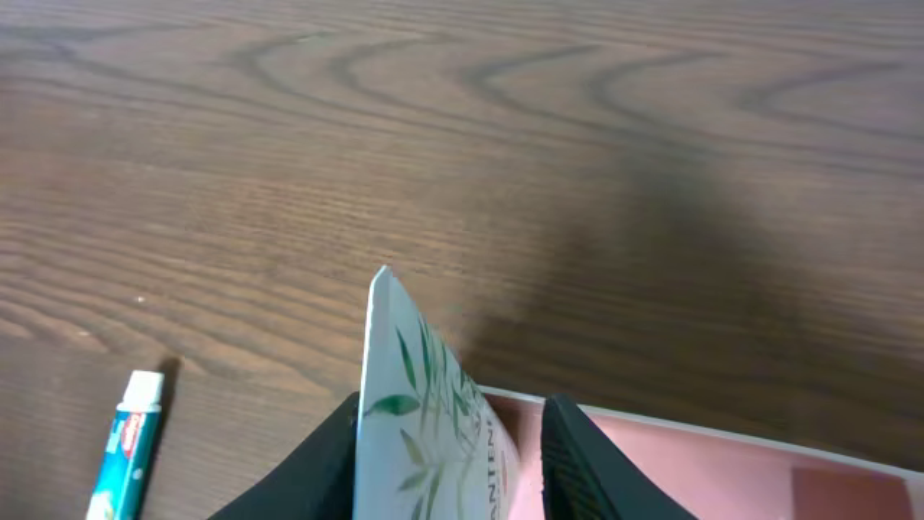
Query: Robot, is the toothpaste tube near <123, 471> under 20 inches from your finger tips? (yes/no)
Result: yes
Query: how far to strafe and how far to raise or lower to aim at the small printed packet near <438, 461>
Result: Approximately 0.1 inches to the left and 0.3 inches down.
